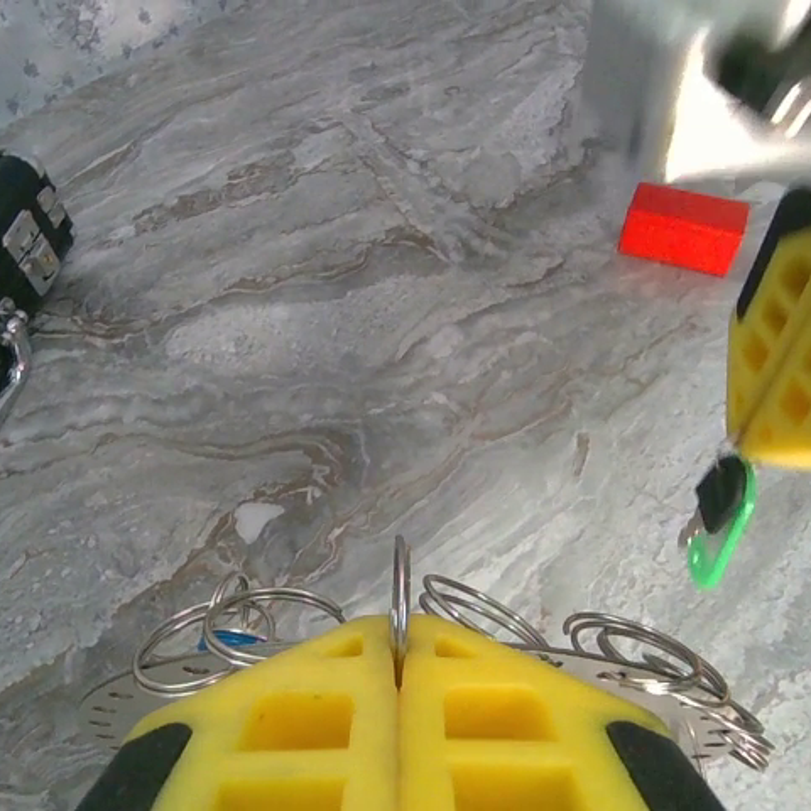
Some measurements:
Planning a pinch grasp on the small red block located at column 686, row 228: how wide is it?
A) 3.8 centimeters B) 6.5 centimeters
A
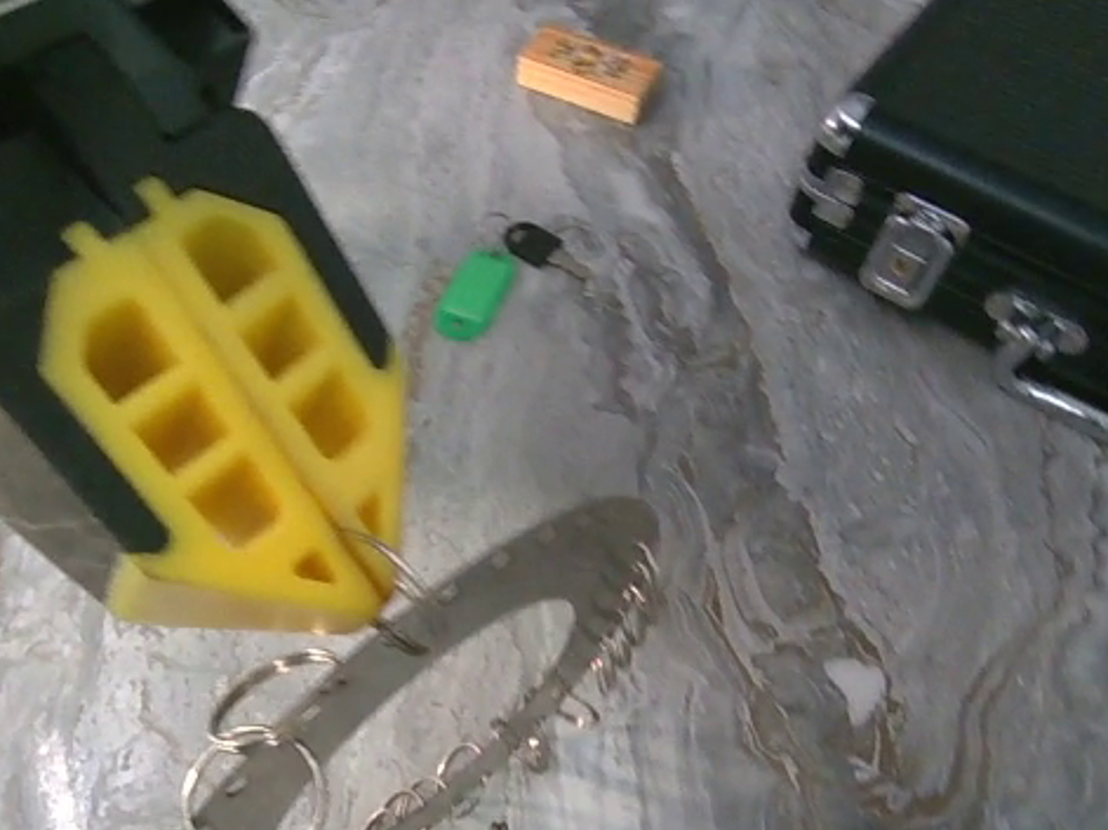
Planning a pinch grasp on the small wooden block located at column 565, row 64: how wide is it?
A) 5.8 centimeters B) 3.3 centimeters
B
